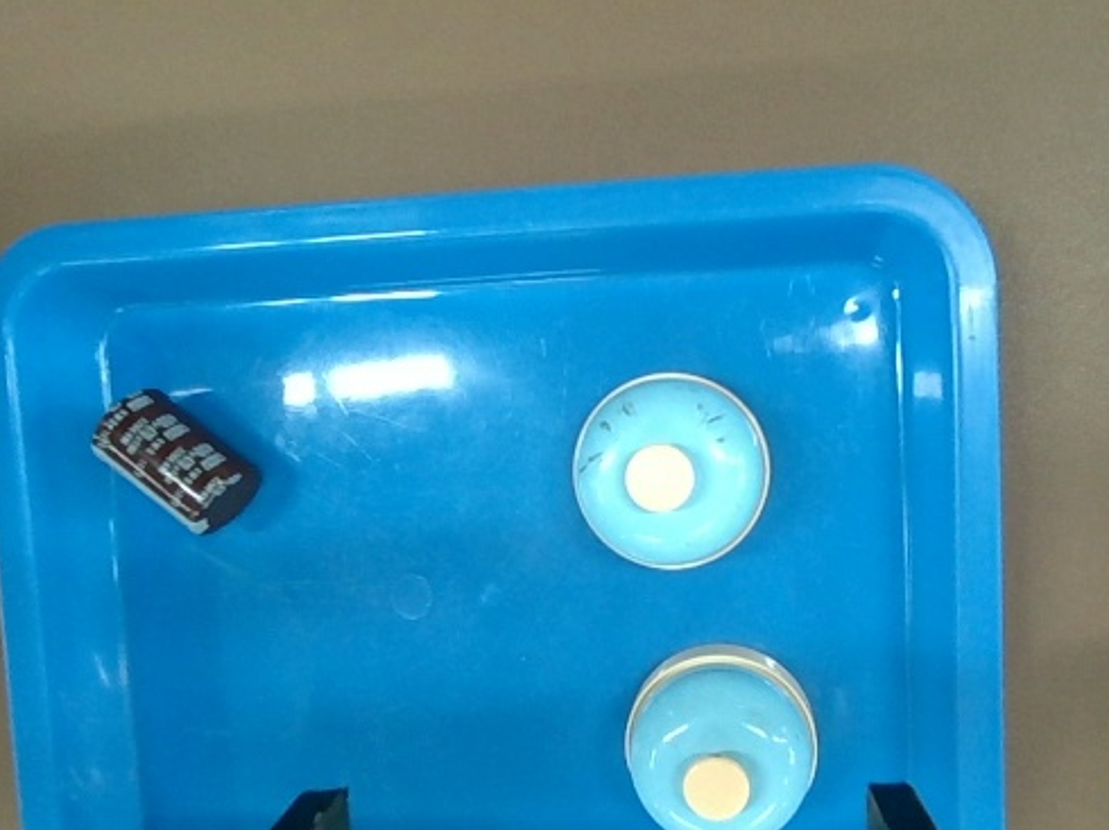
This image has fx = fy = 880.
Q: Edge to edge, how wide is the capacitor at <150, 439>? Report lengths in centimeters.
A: 2.8
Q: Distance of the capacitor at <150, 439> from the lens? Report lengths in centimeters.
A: 28.8
